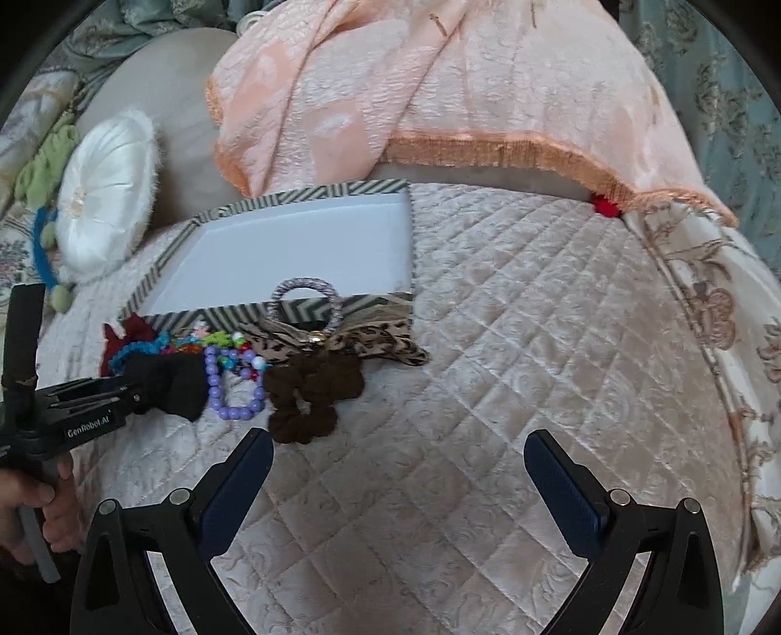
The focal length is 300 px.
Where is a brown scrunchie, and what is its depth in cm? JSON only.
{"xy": [326, 378], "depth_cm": 18.6}
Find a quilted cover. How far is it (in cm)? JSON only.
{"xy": [408, 521], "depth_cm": 14.7}
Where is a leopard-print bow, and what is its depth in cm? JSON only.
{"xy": [364, 333], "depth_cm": 19.9}
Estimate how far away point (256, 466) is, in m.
0.090
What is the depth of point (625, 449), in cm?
15.6
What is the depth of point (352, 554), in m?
0.136
